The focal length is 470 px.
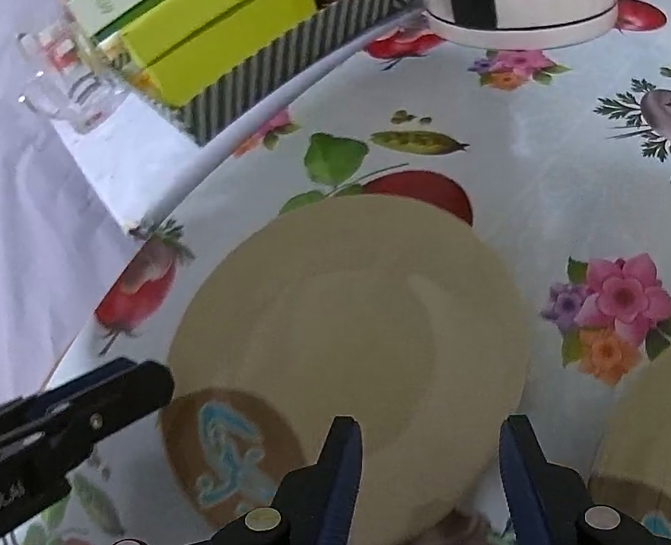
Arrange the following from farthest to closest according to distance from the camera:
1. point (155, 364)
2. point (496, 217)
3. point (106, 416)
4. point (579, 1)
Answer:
point (579, 1), point (496, 217), point (155, 364), point (106, 416)

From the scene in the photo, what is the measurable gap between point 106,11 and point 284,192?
0.702ft

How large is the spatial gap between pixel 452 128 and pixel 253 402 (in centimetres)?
16.9

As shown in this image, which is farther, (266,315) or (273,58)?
(273,58)

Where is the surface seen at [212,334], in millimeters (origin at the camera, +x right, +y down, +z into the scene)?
(-54, 26, 199)

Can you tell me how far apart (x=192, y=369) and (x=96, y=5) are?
282 mm

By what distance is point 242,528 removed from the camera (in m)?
0.074

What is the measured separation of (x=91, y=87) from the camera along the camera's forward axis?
1.656 feet

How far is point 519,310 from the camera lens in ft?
0.481

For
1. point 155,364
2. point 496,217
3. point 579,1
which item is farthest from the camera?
point 579,1

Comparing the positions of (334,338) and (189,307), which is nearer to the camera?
(334,338)

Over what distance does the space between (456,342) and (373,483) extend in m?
0.056

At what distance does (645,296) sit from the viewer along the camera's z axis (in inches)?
5.81

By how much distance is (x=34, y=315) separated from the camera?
94.4 cm

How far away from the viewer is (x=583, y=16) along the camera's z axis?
23.7 centimetres

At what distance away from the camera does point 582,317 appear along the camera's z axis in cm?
15.5

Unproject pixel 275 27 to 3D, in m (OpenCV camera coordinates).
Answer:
(-0.056, -0.199, 0.344)

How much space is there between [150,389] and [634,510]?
0.557 feet

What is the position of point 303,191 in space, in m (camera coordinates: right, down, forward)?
(-0.018, -0.044, 0.252)

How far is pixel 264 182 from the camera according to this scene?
0.885 ft

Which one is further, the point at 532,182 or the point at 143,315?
the point at 143,315

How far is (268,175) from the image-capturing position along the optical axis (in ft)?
0.893

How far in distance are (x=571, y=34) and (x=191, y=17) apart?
266 mm
